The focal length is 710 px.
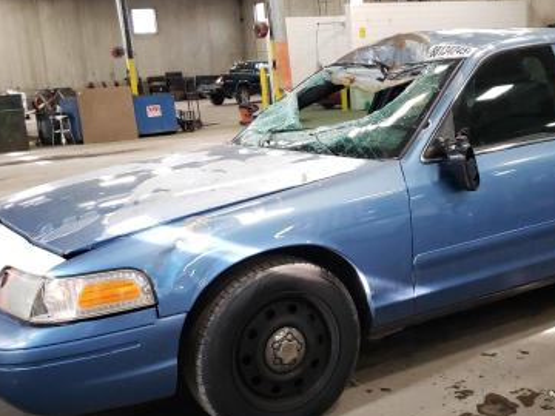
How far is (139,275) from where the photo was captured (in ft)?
7.98

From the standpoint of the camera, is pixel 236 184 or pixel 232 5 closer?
pixel 236 184

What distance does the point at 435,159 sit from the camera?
2.89 metres

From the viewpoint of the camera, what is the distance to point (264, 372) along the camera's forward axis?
262 centimetres

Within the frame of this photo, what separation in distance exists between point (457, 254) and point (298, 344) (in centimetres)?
81

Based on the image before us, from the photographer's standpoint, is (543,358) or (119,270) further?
(543,358)

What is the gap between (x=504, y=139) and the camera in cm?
309

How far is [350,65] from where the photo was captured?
3904mm

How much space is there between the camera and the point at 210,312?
8.24 feet

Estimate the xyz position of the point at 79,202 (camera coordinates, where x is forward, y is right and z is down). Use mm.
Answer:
(2991, -794, -19)

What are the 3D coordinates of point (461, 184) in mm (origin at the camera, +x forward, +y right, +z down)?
(2882, 760, -100)

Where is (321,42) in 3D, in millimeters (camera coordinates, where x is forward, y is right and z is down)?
(15566, 970, -3581)

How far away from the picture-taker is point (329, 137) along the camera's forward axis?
11.1 ft

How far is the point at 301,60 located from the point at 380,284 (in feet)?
42.9

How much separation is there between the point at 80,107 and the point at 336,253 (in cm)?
1389

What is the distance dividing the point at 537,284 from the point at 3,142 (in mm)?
13678

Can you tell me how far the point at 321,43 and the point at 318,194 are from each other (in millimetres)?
13346

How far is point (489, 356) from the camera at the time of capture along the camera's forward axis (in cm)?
320

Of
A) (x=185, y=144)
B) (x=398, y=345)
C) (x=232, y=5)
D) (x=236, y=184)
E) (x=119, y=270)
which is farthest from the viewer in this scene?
(x=232, y=5)

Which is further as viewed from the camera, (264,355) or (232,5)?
(232,5)

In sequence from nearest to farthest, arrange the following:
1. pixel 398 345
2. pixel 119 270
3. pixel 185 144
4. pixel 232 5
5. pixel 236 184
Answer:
pixel 119 270 < pixel 236 184 < pixel 398 345 < pixel 185 144 < pixel 232 5

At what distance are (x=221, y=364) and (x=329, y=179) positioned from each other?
821 millimetres

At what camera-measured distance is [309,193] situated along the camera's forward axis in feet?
8.93
